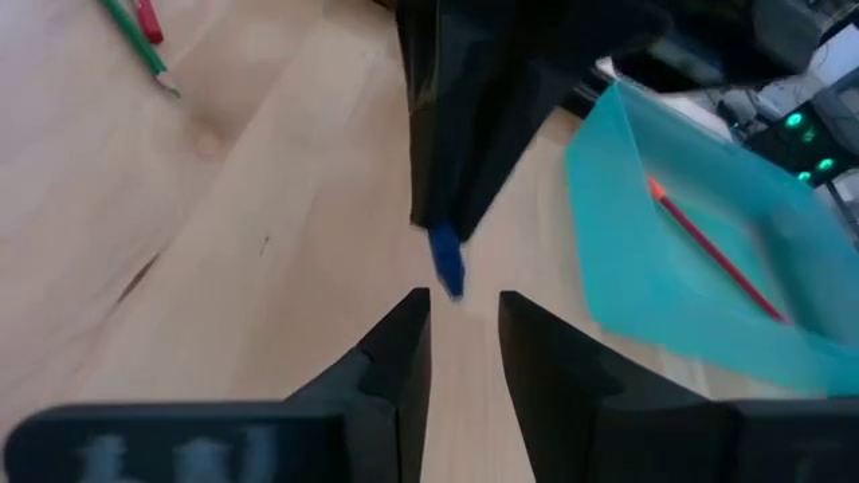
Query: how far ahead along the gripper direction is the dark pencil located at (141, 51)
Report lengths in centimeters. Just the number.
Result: 14.8
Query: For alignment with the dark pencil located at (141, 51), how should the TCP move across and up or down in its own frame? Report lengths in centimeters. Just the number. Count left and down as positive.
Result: (15.9, -7.0)
